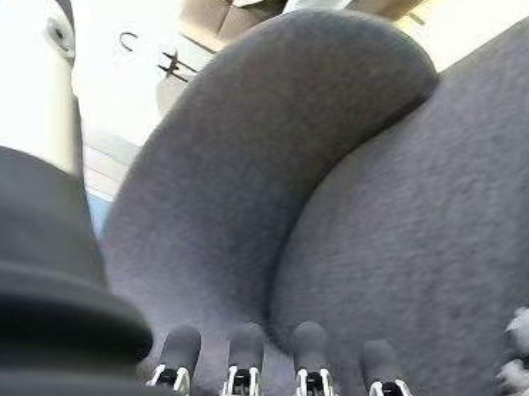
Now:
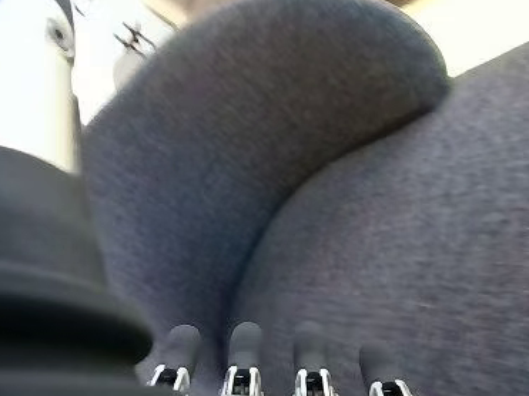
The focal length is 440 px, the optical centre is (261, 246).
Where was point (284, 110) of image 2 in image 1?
[304, 114]
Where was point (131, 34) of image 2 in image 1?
[171, 61]
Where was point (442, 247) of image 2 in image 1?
[431, 207]
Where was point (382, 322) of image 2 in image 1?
[389, 271]
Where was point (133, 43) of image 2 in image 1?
[173, 69]
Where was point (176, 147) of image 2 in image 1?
[217, 154]
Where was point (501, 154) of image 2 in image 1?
[472, 130]
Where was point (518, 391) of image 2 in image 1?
[483, 301]
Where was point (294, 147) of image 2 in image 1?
[315, 144]
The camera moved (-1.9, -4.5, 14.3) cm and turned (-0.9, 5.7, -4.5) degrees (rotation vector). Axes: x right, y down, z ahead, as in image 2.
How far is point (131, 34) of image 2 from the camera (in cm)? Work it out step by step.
Match in image 1: (171, 61)
Lens distortion: small
Corrected for the turn = (171, 61) rotated by (0.9, -5.7, 4.5) degrees = (139, 40)
Parallax in x = 139 - 131 = 8 px, too small to triangulate
Depth by eye ≈ 169.3 cm
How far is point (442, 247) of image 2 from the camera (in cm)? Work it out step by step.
Match in image 1: (431, 207)
Lens distortion: small
Corrected for the turn = (431, 207) rotated by (0.9, -5.7, 4.5) degrees = (385, 213)
Parallax in x = 385 - 442 = -57 px
Pixels from centre = 385 - 261 = 124 px
Depth = (focal length * move right - pixels from centre * move ahead) / parallax = (440 * (-1.9) - 124 * 14.3) / (-57) = (-836 - 1773.2) / (-57) = -2609.2 / (-57) = 45.8 cm
